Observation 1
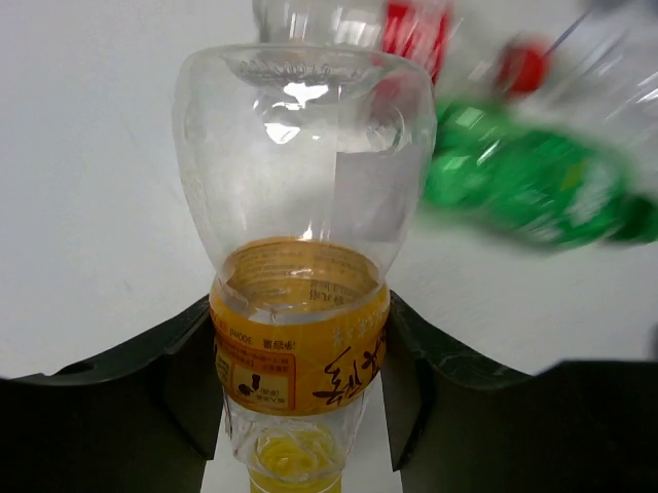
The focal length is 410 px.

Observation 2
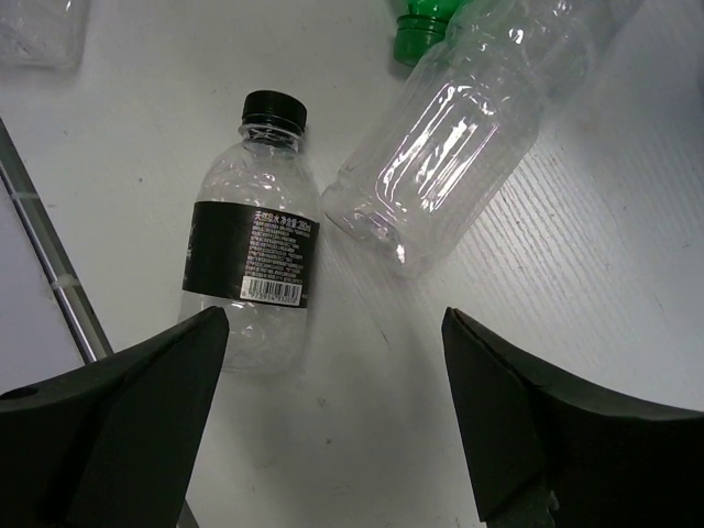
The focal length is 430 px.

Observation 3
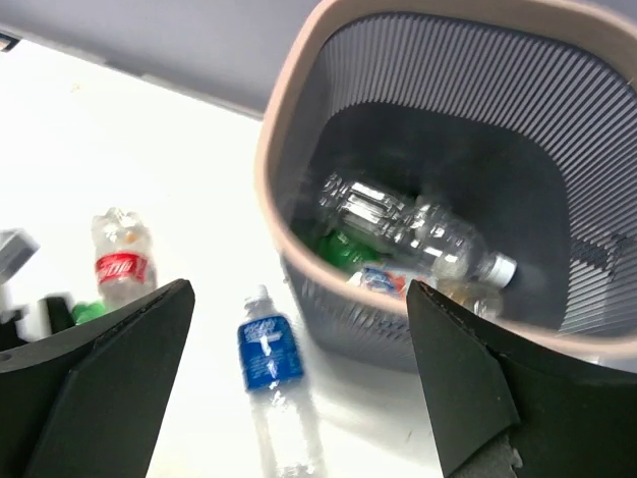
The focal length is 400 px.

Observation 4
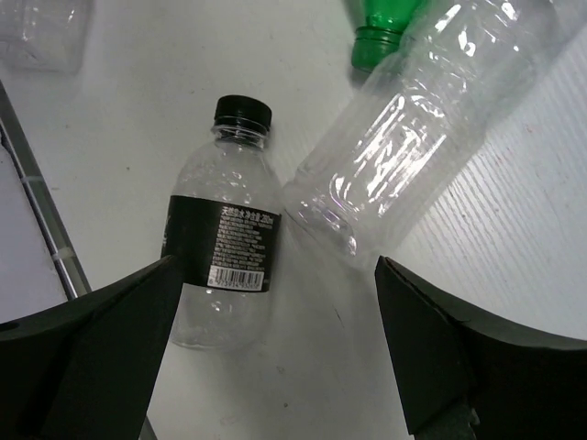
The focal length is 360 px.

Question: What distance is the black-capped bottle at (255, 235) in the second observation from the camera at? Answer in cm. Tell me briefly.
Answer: 18.8cm, roughly.

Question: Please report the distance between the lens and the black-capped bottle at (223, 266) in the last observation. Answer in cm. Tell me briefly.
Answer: Around 17.4cm.

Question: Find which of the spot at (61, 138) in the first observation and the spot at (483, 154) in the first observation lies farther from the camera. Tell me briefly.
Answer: It would be the spot at (61, 138) in the first observation.

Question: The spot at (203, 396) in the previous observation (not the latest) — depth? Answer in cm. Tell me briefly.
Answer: It's 44.5cm away.

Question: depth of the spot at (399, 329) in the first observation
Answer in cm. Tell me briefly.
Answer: Roughly 10.2cm from the viewpoint.

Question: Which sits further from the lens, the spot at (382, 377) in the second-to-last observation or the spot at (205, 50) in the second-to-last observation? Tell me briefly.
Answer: That's the spot at (205, 50) in the second-to-last observation.

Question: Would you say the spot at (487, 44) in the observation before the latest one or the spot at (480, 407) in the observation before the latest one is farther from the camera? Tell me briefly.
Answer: The spot at (487, 44) in the observation before the latest one is the farther one.

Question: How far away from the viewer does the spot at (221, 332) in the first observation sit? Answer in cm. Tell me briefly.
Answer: 10.5cm.

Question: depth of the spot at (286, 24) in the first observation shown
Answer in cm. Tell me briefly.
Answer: Estimated at 23.6cm.

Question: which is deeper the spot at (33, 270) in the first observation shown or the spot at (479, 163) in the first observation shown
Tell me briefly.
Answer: Looks like the spot at (33, 270) in the first observation shown.

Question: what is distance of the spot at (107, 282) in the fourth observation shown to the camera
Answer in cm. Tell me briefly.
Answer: Roughly 25.4cm.

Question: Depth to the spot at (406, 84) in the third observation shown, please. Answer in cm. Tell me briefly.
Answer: The depth is 34.9cm.

